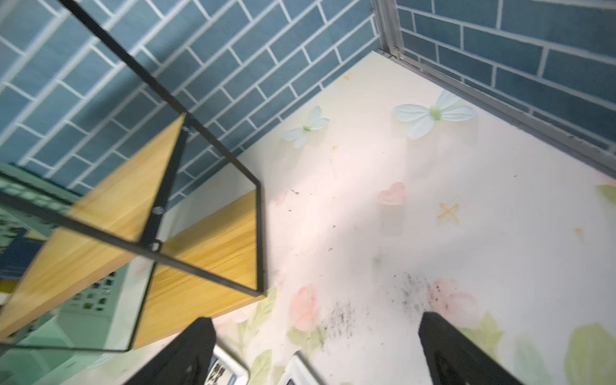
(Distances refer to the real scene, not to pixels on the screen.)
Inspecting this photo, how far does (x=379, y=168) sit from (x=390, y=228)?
9.4 centimetres

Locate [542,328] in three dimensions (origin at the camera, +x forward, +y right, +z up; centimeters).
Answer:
(17.0, 18.2, -9.5)

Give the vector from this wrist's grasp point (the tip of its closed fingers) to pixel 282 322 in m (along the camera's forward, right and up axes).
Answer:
(0.182, -0.037, -0.097)

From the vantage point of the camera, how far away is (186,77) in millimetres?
447

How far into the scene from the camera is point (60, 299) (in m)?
0.224

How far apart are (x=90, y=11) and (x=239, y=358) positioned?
559mm

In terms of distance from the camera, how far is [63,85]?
41.3 centimetres

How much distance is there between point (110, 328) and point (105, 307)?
1.70 inches

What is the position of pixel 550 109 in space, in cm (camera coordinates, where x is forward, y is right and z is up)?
(26.9, 29.8, 10.6)

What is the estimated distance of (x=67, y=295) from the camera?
221mm

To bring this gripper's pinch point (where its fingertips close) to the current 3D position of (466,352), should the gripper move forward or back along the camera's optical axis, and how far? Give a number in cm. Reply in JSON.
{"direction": "back", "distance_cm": 2.6}

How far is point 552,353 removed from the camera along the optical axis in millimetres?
161

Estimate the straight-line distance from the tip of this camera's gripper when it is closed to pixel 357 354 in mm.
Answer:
166

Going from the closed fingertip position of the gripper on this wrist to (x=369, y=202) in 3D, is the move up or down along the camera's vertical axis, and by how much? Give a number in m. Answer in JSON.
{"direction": "up", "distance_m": 0.047}

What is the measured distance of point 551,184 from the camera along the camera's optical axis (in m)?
0.213

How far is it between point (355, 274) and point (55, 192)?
700mm

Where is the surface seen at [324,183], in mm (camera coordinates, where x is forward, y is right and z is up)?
(362, 23, 25)

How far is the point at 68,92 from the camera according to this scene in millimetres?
422

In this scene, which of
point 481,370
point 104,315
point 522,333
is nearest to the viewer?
point 481,370

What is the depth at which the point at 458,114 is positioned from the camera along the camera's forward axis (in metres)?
0.306

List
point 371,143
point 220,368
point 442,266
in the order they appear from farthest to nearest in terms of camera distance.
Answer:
1. point 371,143
2. point 220,368
3. point 442,266

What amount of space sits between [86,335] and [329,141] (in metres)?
0.595

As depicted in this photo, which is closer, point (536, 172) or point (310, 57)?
point (536, 172)

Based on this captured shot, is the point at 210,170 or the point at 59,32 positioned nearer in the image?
the point at 59,32

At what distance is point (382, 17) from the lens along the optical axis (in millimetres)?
450

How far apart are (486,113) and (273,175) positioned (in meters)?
0.352

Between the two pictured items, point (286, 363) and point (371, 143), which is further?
point (371, 143)
